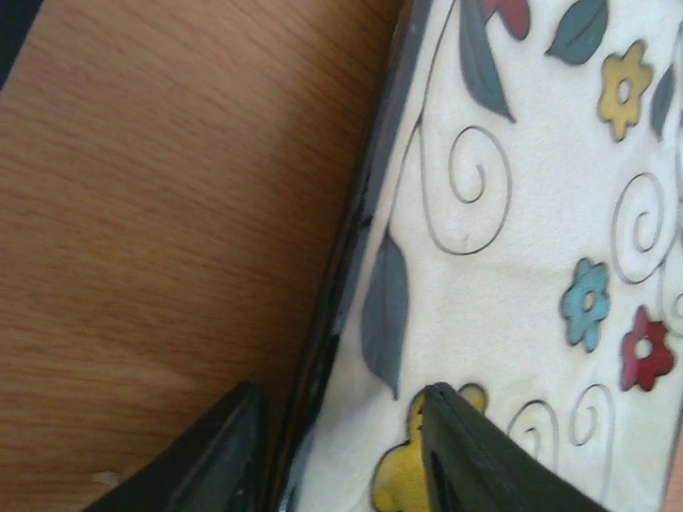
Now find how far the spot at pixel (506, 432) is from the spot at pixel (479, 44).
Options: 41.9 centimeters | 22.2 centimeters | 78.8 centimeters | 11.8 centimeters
11.8 centimeters
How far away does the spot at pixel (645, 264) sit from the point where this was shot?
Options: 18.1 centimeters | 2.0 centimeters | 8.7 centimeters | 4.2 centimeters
18.1 centimeters
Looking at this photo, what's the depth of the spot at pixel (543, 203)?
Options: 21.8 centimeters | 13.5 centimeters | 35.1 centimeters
13.5 centimeters
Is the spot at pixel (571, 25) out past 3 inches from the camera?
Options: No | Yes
Yes
